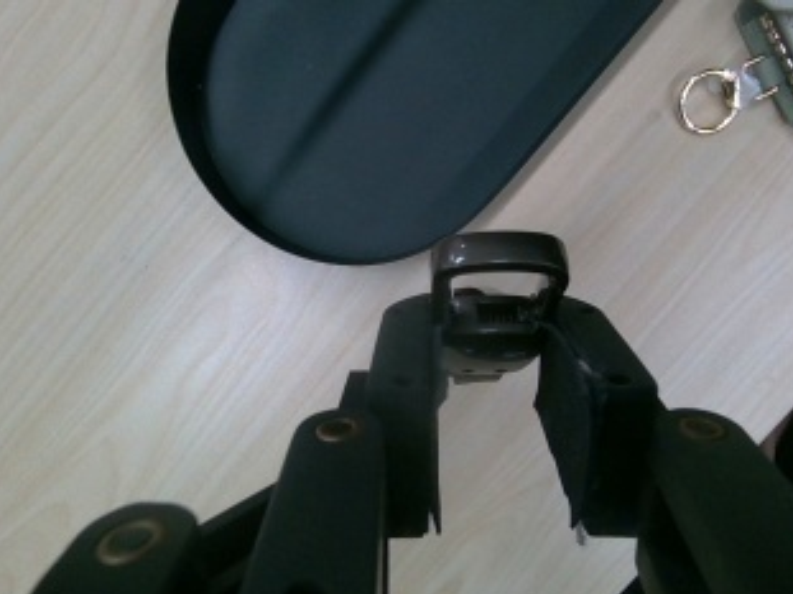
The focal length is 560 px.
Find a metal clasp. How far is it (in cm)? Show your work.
Pixel: (740, 90)
Opposite edges: (714, 69), (734, 116)
Span in pixels = √((734 − 714)² + (116 − 69)²) = 51 px
Actual span ≈ 2.4 cm
Depth = focal length × actual span / span in pixels = 560 × 2.4 / 51 = 26.4 cm
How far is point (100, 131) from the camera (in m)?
0.257
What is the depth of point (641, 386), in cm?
7.6
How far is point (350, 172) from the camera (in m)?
0.261
